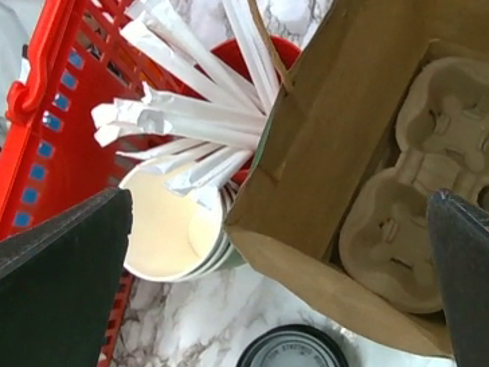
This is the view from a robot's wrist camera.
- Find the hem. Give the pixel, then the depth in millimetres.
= not in the image
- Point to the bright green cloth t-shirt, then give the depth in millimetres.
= no bright green cloth t-shirt in view
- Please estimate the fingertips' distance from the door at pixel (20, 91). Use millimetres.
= not visible
